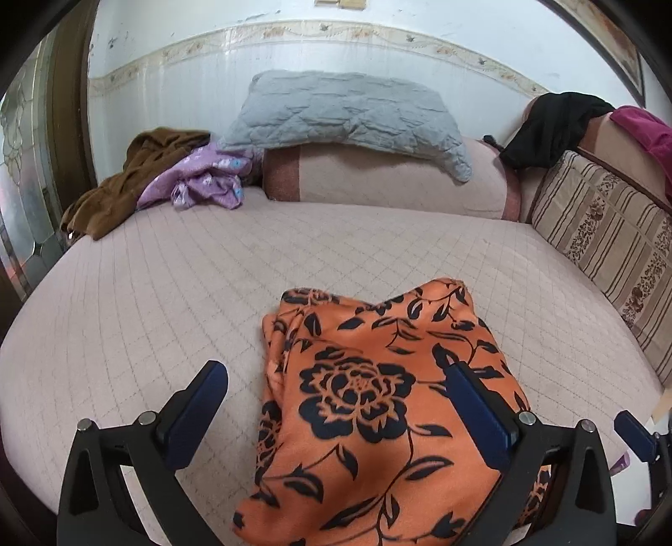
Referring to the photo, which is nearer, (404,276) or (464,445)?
(464,445)

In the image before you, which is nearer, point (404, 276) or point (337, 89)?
point (404, 276)

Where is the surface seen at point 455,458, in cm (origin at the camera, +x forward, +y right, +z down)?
(12.6, 7.7, 10.8)

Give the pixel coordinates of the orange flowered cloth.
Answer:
(378, 403)

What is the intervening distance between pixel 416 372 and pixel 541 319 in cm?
32.3

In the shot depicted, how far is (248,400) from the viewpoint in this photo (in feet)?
0.700

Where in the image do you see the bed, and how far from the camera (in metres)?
(168, 294), 0.307 metres

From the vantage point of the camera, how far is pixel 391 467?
12.4 cm

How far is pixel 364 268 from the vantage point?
397 millimetres

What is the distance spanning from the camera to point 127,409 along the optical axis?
0.170 metres

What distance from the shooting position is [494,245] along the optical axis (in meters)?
0.512

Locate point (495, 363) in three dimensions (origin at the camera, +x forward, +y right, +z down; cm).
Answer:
(18.1, 13.5, 6.2)

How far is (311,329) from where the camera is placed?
0.695 feet

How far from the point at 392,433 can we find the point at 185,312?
0.274 m

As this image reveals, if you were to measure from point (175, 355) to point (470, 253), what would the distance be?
0.523m

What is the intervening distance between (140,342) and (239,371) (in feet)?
0.445

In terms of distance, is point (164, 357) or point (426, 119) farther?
point (426, 119)

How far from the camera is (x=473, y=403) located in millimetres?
78

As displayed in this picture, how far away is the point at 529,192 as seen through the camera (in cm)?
65.4
